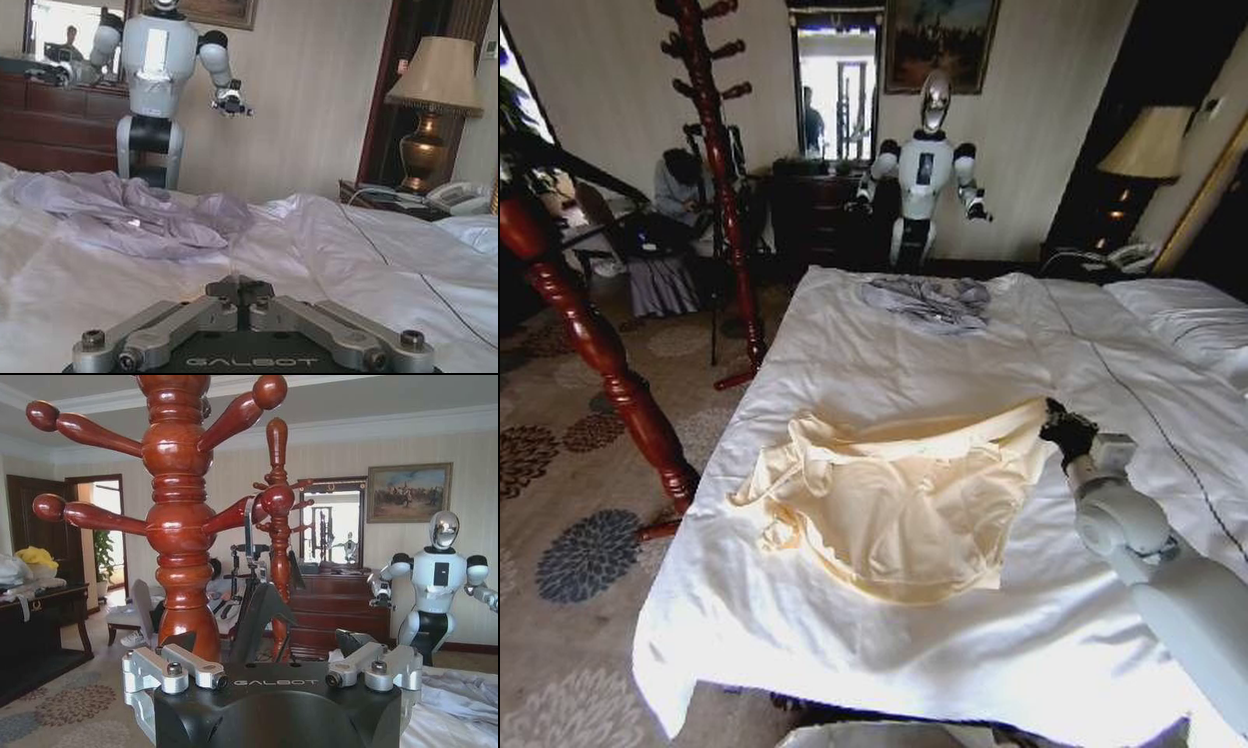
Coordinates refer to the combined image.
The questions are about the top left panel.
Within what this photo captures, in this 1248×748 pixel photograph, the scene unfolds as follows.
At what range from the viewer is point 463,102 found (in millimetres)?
2128

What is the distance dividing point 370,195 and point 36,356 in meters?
1.808

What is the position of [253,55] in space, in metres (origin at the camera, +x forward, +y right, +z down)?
(3.388, 0.031, -0.935)

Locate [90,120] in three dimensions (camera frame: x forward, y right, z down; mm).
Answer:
(2884, -979, -408)

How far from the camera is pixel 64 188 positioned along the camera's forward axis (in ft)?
3.647

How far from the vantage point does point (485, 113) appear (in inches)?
89.14

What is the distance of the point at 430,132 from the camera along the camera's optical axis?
7.470 ft

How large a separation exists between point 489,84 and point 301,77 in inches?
56.72

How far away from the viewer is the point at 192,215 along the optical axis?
3.697 feet

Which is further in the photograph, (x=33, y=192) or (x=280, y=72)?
(x=280, y=72)

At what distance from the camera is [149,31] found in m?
1.721

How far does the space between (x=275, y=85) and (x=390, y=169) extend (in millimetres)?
1036

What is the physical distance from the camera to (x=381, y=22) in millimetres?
3446

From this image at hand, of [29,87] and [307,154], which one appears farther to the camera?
[307,154]

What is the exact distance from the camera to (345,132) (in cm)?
358.5

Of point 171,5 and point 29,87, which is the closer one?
point 171,5

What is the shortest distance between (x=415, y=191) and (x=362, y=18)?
5.424ft

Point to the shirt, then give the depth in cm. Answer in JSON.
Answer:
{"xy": [127, 218], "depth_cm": 104.4}
